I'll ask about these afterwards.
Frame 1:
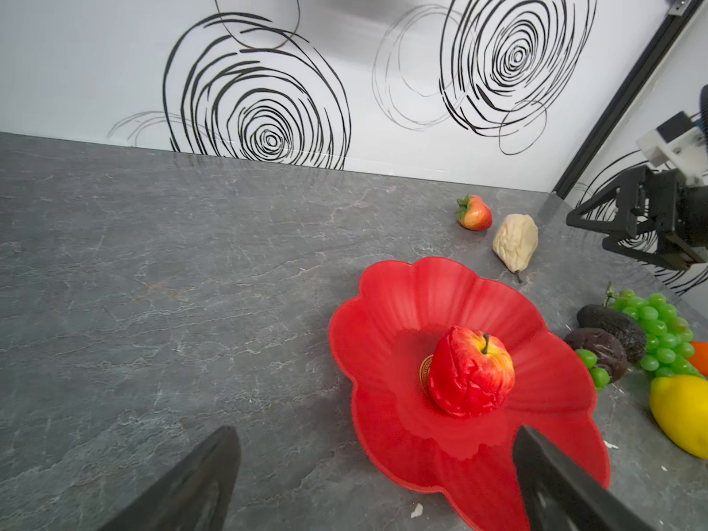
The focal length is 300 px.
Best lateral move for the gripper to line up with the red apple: right.
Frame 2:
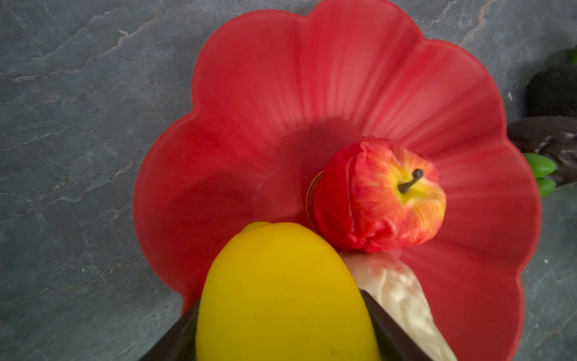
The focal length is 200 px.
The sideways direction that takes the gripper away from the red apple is left.
